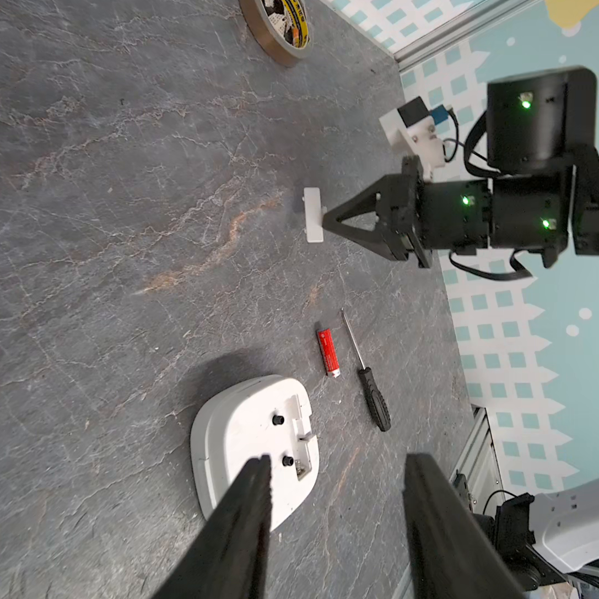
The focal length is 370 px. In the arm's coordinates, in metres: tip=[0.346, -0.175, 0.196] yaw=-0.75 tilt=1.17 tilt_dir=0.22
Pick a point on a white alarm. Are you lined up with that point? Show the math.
White alarm: at (239, 442)
Where the gripper would land if lowered straight down: (59, 457)
Offset right in the image ≈ 0.089 m
Offset up in the image ≈ 0.005 m
Image right, in the arm's axes = (cos(yaw), sin(yaw)) = (cos(-0.75), sin(-0.75)) = (0.732, -0.682)
Image up, in the arm's axes = (-sin(yaw), cos(yaw)) = (0.682, 0.732)
Move = offset right * image right + offset up * image up = 0.089 * (0.732, -0.682) + 0.005 * (0.682, 0.732) = (0.069, -0.057) m
Target = tip + move = (0.346, -0.175) + (0.069, -0.057) = (0.415, -0.232) m
Length of the move = sqrt(0.069^2 + (-0.057)^2) = 0.089 m
Lined up (within 0.02 m)? 0.089 >= 0.02, so no
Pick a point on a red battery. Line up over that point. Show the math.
Red battery: at (328, 352)
Where the gripper would land if lowered straight down: (59, 457)
Offset right in the image ≈ 0.220 m
Offset up in the image ≈ 0.083 m
Image right, in the arm's axes = (cos(yaw), sin(yaw)) = (cos(-0.75), sin(-0.75)) = (0.732, -0.682)
Image up, in the arm's axes = (-sin(yaw), cos(yaw)) = (0.682, 0.732)
Move = offset right * image right + offset up * image up = 0.220 * (0.732, -0.682) + 0.083 * (0.682, 0.732) = (0.218, -0.089) m
Target = tip + move = (0.346, -0.175) + (0.218, -0.089) = (0.564, -0.264) m
Length of the move = sqrt(0.218^2 + (-0.089)^2) = 0.235 m
Lined up to begin with (within 0.02 m)? 0.235 >= 0.02, so no
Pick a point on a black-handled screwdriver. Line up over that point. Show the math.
Black-handled screwdriver: at (368, 382)
Where the gripper would land if lowered straight down: (59, 457)
Offset right in the image ≈ 0.296 m
Offset up in the image ≈ 0.062 m
Image right, in the arm's axes = (cos(yaw), sin(yaw)) = (cos(-0.75), sin(-0.75)) = (0.732, -0.682)
Image up, in the arm's axes = (-sin(yaw), cos(yaw)) = (0.682, 0.732)
Move = offset right * image right + offset up * image up = 0.296 * (0.732, -0.682) + 0.062 * (0.682, 0.732) = (0.259, -0.156) m
Target = tip + move = (0.346, -0.175) + (0.259, -0.156) = (0.605, -0.331) m
Length of the move = sqrt(0.259^2 + (-0.156)^2) = 0.302 m
Lined up to begin with (within 0.02 m)? 0.302 >= 0.02, so no
